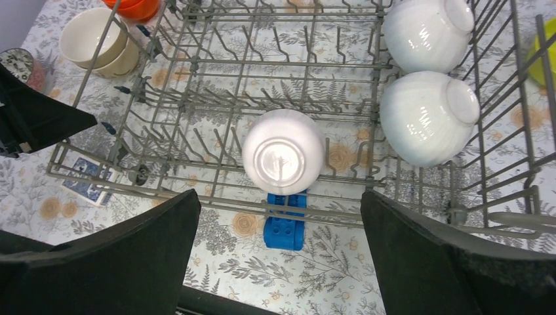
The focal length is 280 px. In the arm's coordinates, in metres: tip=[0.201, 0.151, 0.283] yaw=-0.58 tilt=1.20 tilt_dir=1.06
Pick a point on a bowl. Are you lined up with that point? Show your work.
Bowl: pixel (284, 147)
Where the gripper would land, going straight down: (314, 232)
Gap right in the image ≈ -0.022 m
Gap up in the image ≈ 0.088 m
Image right, in the arm's axes = (cos(yaw), sin(yaw)) = (cos(-0.58), sin(-0.58)) = (0.836, -0.548)
Image up, in the arm's axes = (-sin(yaw), cos(yaw)) = (0.548, 0.836)
Move = gap right · image right + gap up · image up = -0.022 · (0.836, -0.548) + 0.088 · (0.548, 0.836) = (0.030, 0.086) m
Goal = tip + move = (0.201, 0.151) + (0.030, 0.086) = (0.231, 0.237) m
Length of the move = √(0.030² + 0.086²) = 0.091 m
Lined up (within 0.02 m)? 0.091 ≥ 0.02, so no
